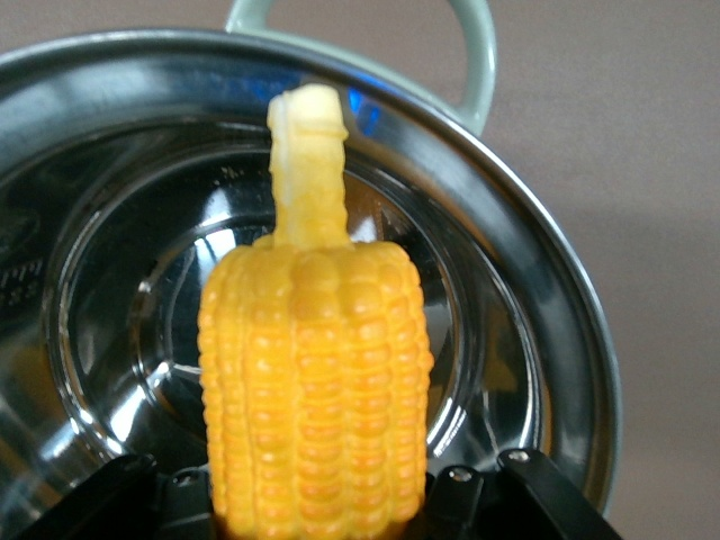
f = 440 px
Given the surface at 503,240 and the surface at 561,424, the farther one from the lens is the surface at 561,424.
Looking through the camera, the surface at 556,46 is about 226 mm away.
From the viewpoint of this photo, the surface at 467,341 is 233 mm away.
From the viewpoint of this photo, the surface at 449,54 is 225 mm away.
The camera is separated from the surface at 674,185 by 245 mm.
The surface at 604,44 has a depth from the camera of 226 mm.
